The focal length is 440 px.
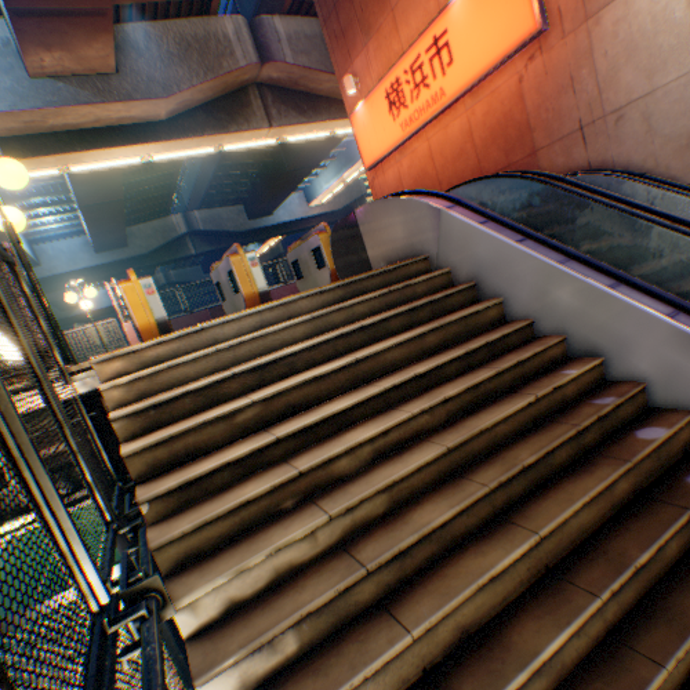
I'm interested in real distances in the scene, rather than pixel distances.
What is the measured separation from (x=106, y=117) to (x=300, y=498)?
1502 centimetres

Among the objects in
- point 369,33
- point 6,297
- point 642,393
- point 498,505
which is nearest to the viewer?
point 498,505

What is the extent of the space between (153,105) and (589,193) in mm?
13260

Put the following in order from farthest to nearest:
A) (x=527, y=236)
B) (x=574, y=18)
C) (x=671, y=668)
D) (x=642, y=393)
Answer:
(x=574, y=18) → (x=527, y=236) → (x=642, y=393) → (x=671, y=668)

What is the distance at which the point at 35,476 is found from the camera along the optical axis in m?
2.11

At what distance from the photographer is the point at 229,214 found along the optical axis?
36613 mm

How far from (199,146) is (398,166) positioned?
785 centimetres

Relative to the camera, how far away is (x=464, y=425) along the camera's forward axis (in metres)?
3.51

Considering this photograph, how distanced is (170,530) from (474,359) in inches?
117

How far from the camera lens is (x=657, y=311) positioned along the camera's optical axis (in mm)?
3586

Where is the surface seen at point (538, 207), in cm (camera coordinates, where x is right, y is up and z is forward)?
(283, 198, 634)

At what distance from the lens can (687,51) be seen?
621cm

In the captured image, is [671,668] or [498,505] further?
[498,505]

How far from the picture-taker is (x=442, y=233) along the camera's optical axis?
5444 millimetres

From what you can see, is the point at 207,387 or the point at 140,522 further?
the point at 207,387

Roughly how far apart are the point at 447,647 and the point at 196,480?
1.98 meters

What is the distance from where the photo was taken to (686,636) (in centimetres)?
218

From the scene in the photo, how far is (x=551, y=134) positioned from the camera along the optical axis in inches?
331

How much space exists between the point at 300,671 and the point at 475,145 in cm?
1051

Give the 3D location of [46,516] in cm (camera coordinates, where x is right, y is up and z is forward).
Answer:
(-139, -81, 215)

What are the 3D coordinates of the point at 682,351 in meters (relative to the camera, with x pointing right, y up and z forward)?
(2.73, -0.05, 3.36)

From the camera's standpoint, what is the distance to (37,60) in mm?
12241

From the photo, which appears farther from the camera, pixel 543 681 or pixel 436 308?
pixel 436 308
